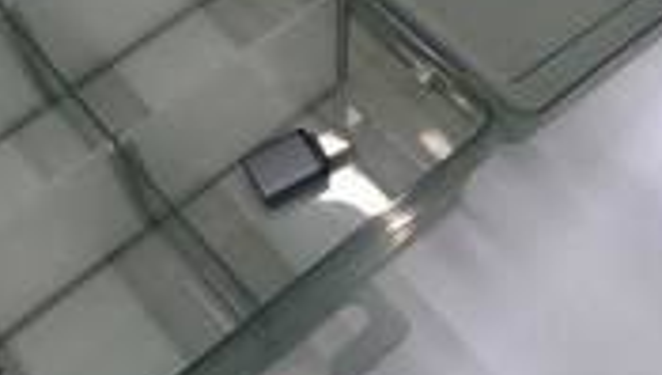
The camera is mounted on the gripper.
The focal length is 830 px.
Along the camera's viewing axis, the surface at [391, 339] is 16.2 cm out.
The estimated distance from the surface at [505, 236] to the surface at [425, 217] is 2.2 cm.
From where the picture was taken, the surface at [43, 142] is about 21.8 cm away.
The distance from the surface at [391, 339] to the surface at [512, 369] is 4.7 cm.
